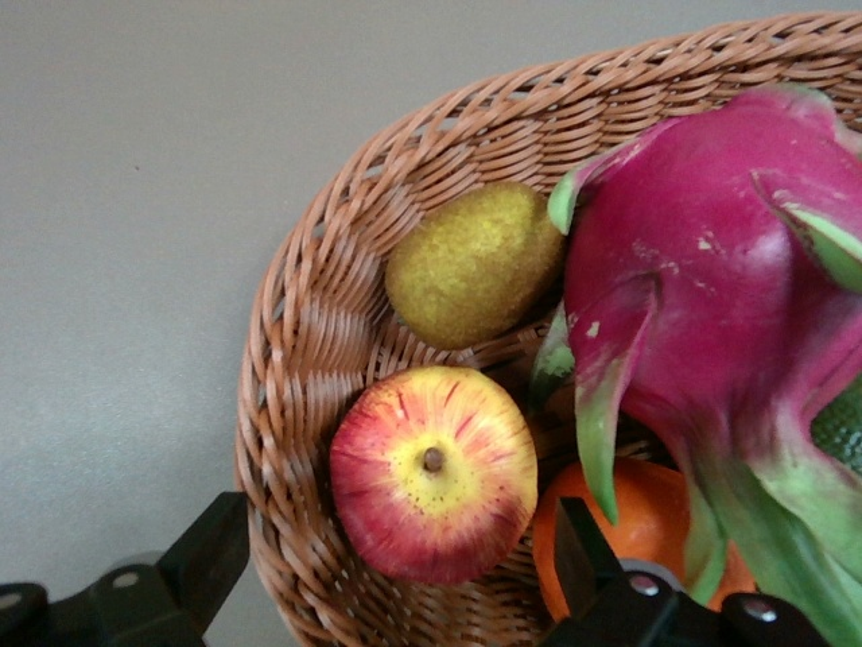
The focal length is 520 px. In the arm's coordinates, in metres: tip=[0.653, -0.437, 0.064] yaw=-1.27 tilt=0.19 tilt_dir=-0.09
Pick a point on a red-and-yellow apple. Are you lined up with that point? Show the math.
Red-and-yellow apple: pixel (433, 454)
Spot straight below the gripper: (402, 526)
Gap right in the image ≈ 0.009 m
Gap up in the image ≈ 0.023 m
Image right, in the arm's axes = (cos(yaw), sin(yaw)) = (cos(-1.27), sin(-1.27)) = (0.296, -0.955)
Image up, in the arm's axes = (-sin(yaw), cos(yaw)) = (0.955, 0.296)
Move = gap right × image right + gap up × image up = 0.009 × (0.296, -0.955) + 0.023 × (0.955, 0.296) = (0.025, -0.002) m
Goal = tip + move = (0.653, -0.437) + (0.025, -0.002) = (0.678, -0.439) m
Length of the move = √(0.025² + (-0.002)²) = 0.025 m
Lined up (within 0.02 m)? 0.025 ≥ 0.02, so no
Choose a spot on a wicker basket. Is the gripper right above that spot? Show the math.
Wicker basket: pixel (325, 336)
Spot straight below the gripper: (402, 526)
Gap right in the image ≈ -0.026 m
Gap up in the image ≈ 0.061 m
Image right, in the arm's axes = (cos(yaw), sin(yaw)) = (cos(-1.27), sin(-1.27)) = (0.296, -0.955)
Image up, in the arm's axes = (-sin(yaw), cos(yaw)) = (0.955, 0.296)
Move = gap right × image right + gap up × image up = -0.026 × (0.296, -0.955) + 0.061 × (0.955, 0.296) = (0.051, 0.043) m
Goal = tip + move = (0.653, -0.437) + (0.051, 0.043) = (0.704, -0.394) m
Length of the move = √(0.051² + 0.043²) = 0.067 m
Lined up (within 0.02 m)? 0.067 ≥ 0.02, so no
